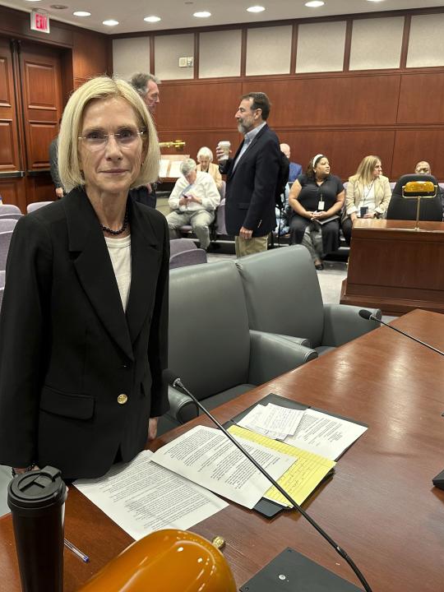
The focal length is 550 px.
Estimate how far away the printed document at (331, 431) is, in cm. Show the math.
Edge pixels: (302, 412), (362, 435)
Real span ≈ 16.3 cm
Span in pixels = √((362 - 302)² + (435 - 412)²) = 64 px
Depth = focal length · real span / span in pixels = 550 · 16.3 / 64 = 140.1 cm
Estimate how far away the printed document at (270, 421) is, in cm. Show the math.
Edge pixels: (244, 416), (297, 427)
Real span ≈ 14.6 cm
Span in pixels = √((297 - 244)² + (427 - 416)²) = 54 px
Depth = focal length · real span / span in pixels = 550 · 14.6 / 54 = 148.7 cm
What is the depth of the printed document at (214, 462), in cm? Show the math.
Edge pixels: (166, 444), (274, 489)
Real span ≈ 26.7 cm
Span in pixels = √((274 - 166)² + (489 - 444)²) = 117 px
Depth = focal length · real span / span in pixels = 550 · 26.7 / 117 = 125.5 cm
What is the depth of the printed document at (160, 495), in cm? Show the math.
Edge pixels: (74, 484), (227, 505)
Real span ≈ 31.9 cm
Span in pixels = √((227 - 74)² + (505 - 484)²) = 154 px
Depth = focal length · real span / span in pixels = 550 · 31.9 / 154 = 113.9 cm
